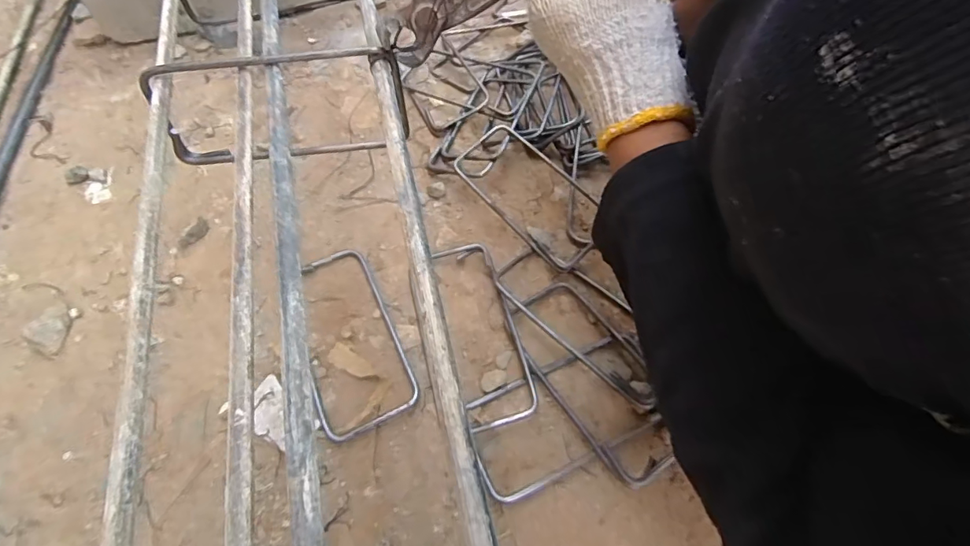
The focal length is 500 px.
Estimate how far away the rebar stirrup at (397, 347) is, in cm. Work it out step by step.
Endpoints: (309, 263), (376, 428)
Physical size: about 13.6 cm
Size in the image = sqrt((376 - 309)^2 + (428 - 263)^2) = 178 px
Depth = focal length * physical size / size in the image = 500 * 13.6 / 178 = 38.2 cm
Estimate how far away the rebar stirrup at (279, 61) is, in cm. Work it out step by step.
Endpoints: (144, 96), (400, 78)
Physical size: about 15.6 cm
Size in the image = sqrt((400 - 144)^2 + (96 - 78)^2) = 257 px
Depth = focal length * physical size / size in the image = 500 * 15.6 / 257 = 30.4 cm
